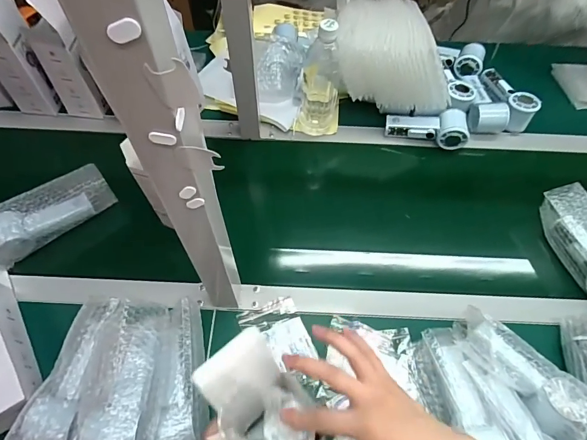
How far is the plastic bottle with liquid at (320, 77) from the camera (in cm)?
68.9
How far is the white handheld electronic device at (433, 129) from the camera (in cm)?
74.8
